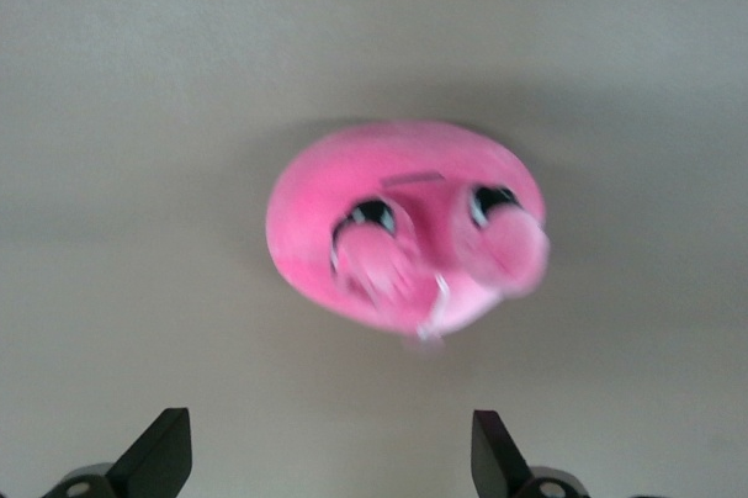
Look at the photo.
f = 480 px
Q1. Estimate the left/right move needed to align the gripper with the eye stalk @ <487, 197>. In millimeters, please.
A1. right: 73

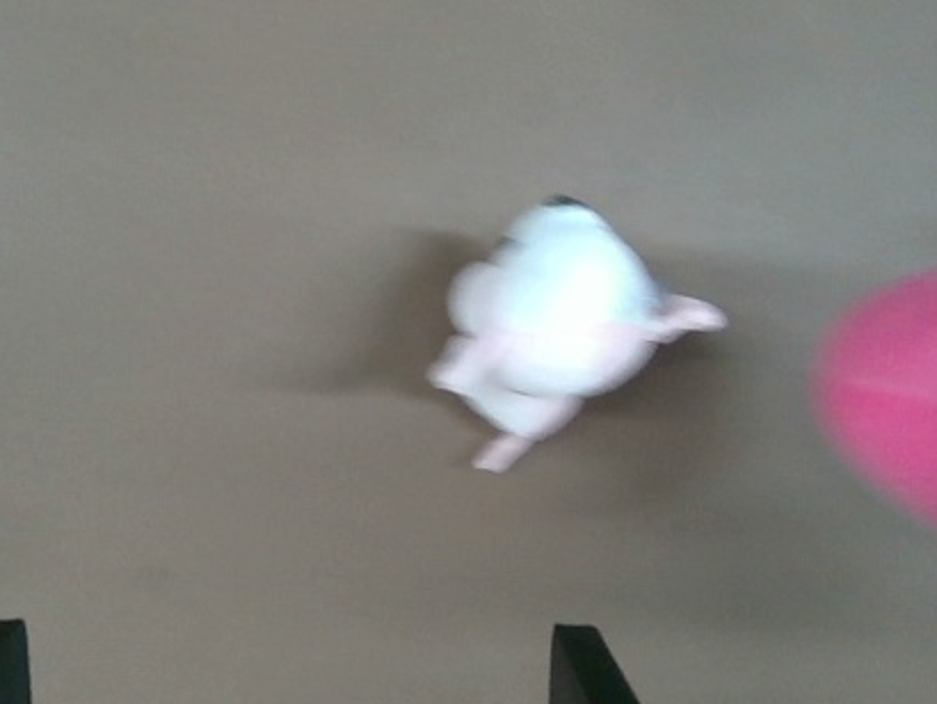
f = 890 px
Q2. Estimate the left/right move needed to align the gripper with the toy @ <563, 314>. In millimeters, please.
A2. right: 126

